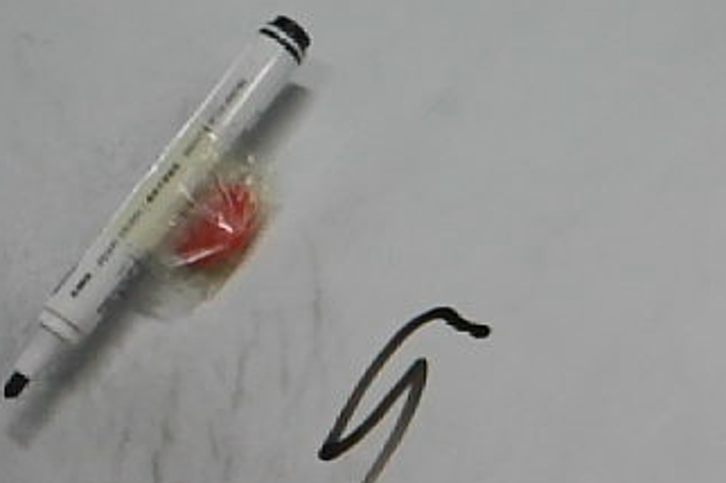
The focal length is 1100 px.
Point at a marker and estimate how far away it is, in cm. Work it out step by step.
Position in the image: (255, 75)
Endpoints: (6, 396), (297, 25)
Span in the image = sqrt((297 - 6)^2 + (396 - 25)^2) = 472 px
Real span: about 14.5 cm
Distance from the camera = focal length * real span / span in the image = 1100 * 14.5 / 472 = 33.8 cm
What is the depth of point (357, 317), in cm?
31.5
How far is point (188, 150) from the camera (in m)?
0.35
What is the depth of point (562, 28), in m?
0.34
